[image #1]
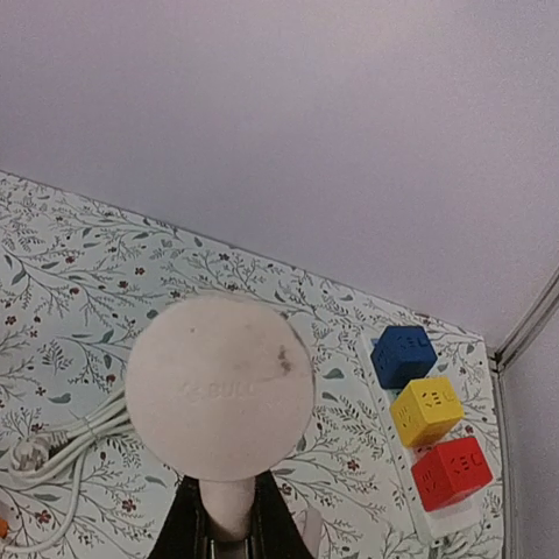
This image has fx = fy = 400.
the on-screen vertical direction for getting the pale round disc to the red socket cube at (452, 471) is down
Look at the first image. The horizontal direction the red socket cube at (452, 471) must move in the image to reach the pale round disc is left.
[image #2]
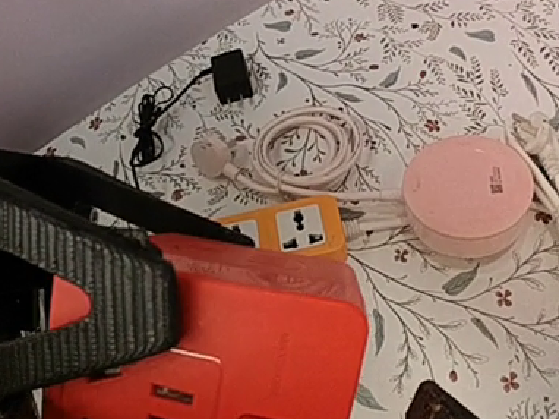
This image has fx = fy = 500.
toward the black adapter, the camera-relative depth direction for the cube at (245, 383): farther
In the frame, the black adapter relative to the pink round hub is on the left.
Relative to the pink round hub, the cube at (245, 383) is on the left in the image.
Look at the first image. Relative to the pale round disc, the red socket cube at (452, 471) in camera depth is farther.
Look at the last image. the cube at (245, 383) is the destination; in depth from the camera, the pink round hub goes closer
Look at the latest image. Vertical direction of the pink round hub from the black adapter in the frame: down
